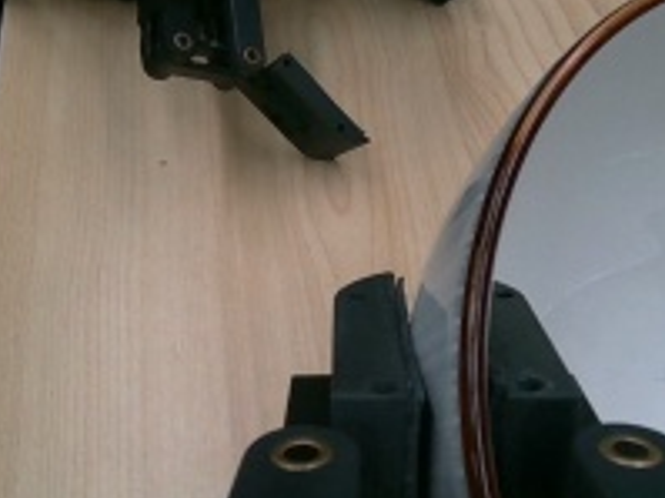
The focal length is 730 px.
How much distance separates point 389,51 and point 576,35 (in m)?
0.07

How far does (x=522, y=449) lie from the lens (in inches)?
2.74

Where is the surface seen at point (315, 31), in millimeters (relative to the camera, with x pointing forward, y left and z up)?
(301, 7, 88)

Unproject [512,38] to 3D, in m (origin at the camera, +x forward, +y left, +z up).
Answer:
(0.291, -0.072, 0.084)

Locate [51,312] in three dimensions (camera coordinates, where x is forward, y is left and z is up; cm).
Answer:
(23.4, 8.9, -2.0)

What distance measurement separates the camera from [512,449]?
0.07 meters

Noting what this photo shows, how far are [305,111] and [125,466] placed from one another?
0.12m

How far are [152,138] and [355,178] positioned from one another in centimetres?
7.7

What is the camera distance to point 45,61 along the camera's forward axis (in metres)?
0.30

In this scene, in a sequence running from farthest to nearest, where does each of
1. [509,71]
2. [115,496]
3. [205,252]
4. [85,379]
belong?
1. [509,71]
2. [205,252]
3. [85,379]
4. [115,496]

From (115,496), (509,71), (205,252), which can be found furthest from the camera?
(509,71)

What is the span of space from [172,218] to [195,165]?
2.4 centimetres

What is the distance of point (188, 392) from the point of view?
8.45 inches

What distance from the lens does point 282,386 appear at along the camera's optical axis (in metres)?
0.21

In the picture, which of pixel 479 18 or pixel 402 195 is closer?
pixel 402 195

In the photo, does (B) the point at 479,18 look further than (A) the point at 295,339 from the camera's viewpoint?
Yes

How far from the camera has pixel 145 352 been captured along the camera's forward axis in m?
0.22

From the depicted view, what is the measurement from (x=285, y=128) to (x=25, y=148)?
0.10m

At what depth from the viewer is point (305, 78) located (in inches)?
9.22

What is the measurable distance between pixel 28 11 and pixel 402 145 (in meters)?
0.17

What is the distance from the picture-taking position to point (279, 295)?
231mm

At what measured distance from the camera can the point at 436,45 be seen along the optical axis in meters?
0.29
